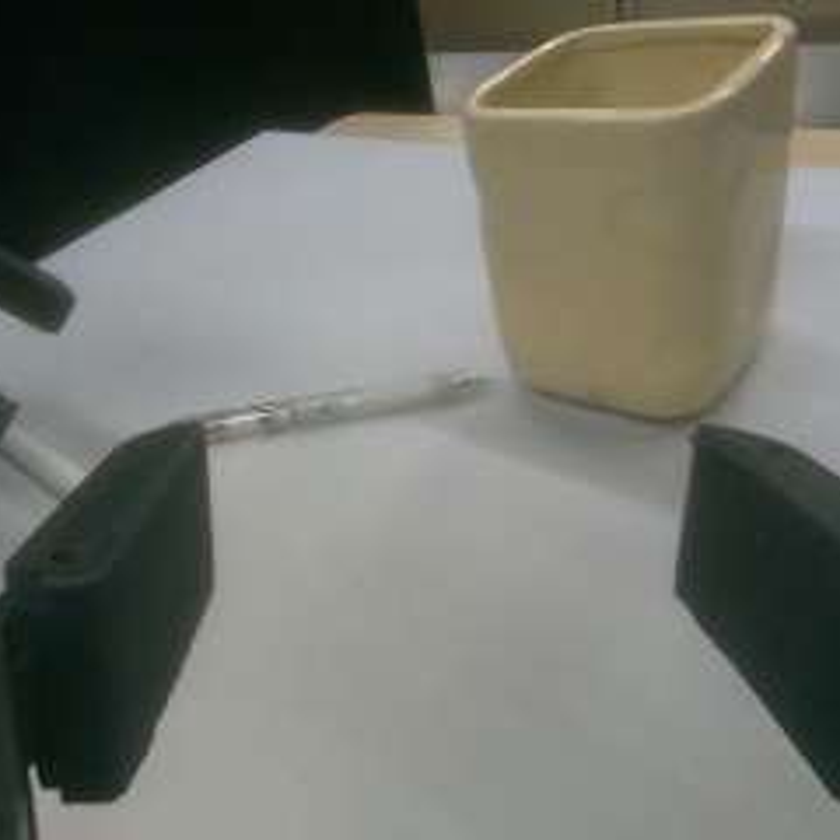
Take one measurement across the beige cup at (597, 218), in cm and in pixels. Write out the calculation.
True size ≈ 9.8 cm
Opposite edges: (481, 218), (782, 218)
Size in pixels = 782 − 481 = 301 px
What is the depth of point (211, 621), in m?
0.25
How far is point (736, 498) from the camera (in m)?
0.09
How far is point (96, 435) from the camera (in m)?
0.35
